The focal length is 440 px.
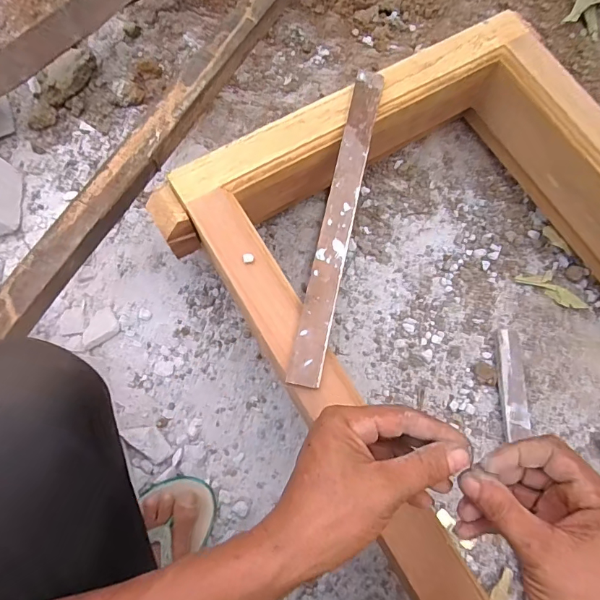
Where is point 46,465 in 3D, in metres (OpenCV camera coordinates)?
(-0.150, 0.098, 0.260)

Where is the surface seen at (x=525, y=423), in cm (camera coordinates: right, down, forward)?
(29.3, 16.0, 56.8)

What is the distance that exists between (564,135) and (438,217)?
18.5 cm

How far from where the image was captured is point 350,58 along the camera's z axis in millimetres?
732

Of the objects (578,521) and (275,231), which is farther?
(275,231)

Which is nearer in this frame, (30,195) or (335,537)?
(335,537)

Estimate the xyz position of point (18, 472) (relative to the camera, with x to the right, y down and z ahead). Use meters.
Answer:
(-0.160, 0.098, 0.249)

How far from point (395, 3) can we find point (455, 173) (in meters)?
0.35

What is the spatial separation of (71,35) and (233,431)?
0.60 meters

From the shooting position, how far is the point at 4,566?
24.6 cm

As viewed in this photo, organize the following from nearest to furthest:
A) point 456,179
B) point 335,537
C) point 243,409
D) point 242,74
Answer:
point 335,537, point 243,409, point 456,179, point 242,74

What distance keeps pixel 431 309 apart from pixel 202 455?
1.242ft

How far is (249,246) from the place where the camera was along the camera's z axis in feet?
1.52

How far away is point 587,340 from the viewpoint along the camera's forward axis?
1.921 ft

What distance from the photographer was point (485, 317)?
622mm

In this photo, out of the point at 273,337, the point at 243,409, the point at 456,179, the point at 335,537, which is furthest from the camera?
the point at 456,179

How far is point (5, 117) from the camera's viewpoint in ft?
2.29

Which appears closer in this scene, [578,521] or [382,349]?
[578,521]

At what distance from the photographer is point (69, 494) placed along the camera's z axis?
0.888 feet

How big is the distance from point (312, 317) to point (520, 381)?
32.5 cm

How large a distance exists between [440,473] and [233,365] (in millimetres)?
380

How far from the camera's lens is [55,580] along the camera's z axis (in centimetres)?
26.6

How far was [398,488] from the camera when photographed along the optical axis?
10.33 inches
